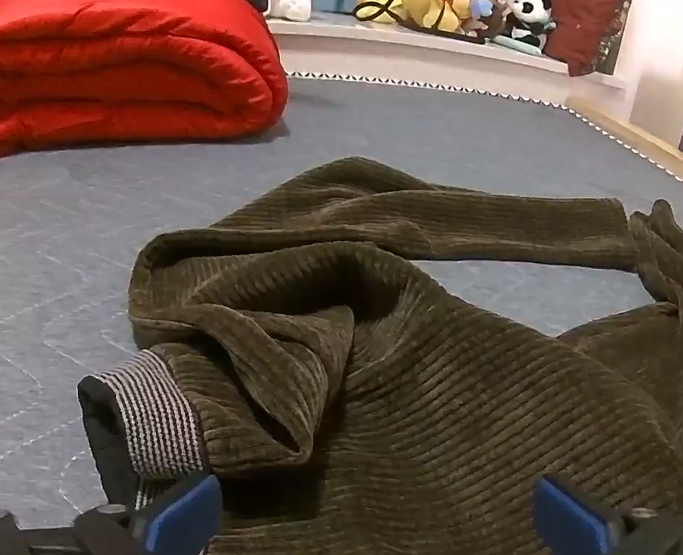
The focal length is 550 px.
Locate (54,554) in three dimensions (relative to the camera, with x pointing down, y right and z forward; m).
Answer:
(0.045, -0.051, 0.077)

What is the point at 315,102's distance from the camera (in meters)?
1.11

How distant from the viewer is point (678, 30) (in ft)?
4.43

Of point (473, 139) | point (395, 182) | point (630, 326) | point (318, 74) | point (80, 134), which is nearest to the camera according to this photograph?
point (630, 326)

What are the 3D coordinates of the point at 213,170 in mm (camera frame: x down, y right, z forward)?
(-145, -172, 719)

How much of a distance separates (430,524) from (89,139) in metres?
0.76

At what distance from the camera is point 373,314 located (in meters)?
0.38

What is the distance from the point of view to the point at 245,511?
0.857ft

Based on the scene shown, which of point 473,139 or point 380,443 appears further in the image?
point 473,139

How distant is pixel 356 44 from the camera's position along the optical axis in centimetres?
131.9

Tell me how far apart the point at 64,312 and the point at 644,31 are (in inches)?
65.27

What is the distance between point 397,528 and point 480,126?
3.237 feet

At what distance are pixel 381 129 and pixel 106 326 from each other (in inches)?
27.11

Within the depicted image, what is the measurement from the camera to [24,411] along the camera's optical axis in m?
0.31

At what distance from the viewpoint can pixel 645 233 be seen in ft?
2.08

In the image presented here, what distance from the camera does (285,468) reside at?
262mm

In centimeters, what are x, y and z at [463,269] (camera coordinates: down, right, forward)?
(-0.9, 12.0, 54.1)

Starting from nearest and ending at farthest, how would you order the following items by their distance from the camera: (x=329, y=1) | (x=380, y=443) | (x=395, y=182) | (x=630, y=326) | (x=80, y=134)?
(x=380, y=443)
(x=630, y=326)
(x=395, y=182)
(x=80, y=134)
(x=329, y=1)

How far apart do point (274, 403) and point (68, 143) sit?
28.12 inches

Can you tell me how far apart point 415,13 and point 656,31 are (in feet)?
2.41

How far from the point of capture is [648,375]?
0.41m

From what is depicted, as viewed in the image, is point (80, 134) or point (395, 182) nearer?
point (395, 182)

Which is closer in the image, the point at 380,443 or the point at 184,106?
the point at 380,443
